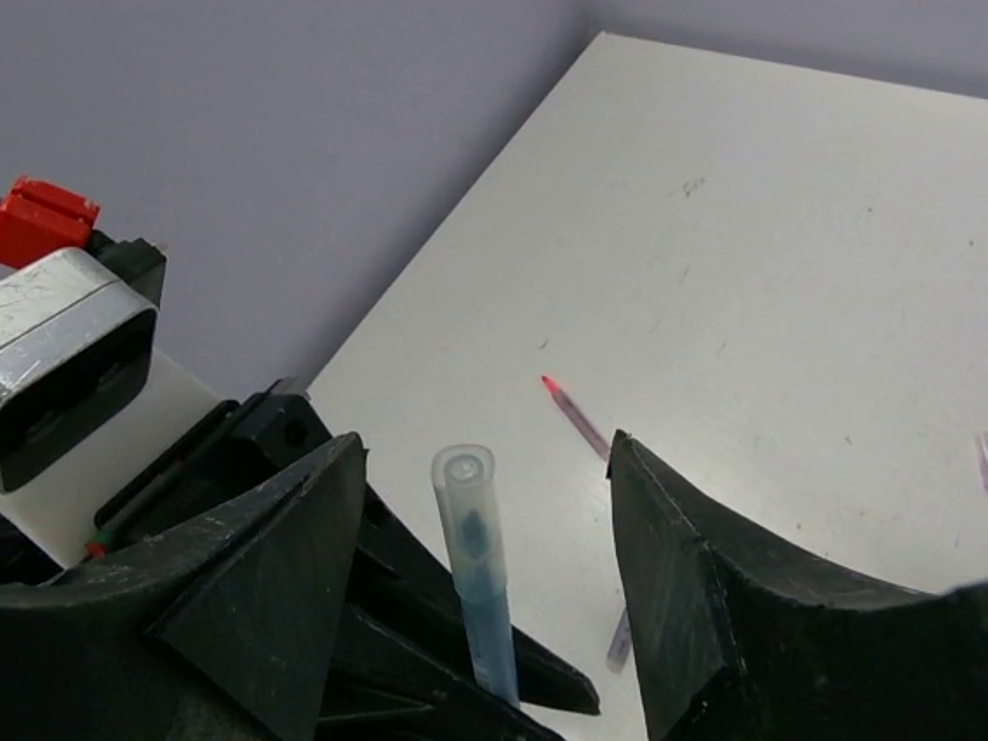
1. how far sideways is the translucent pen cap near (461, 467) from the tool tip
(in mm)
4 to the left
